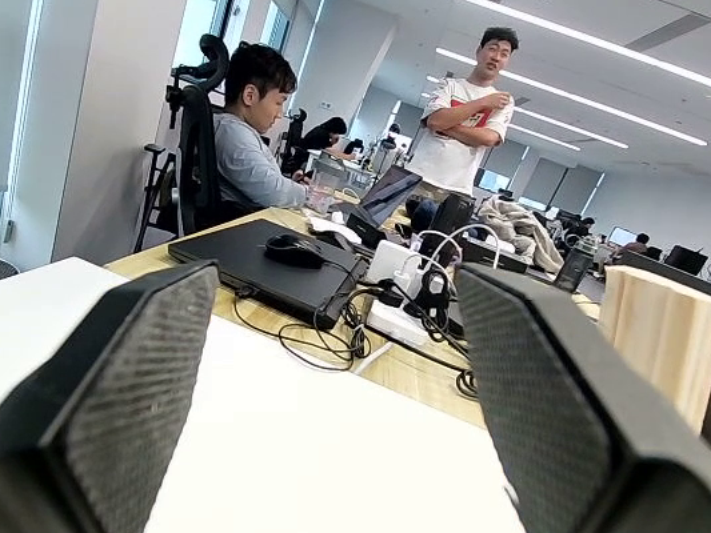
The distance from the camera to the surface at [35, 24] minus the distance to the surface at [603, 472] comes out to 1092 millimetres.
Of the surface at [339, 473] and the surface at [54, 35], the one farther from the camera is the surface at [54, 35].
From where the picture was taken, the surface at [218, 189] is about 1147 millimetres away.
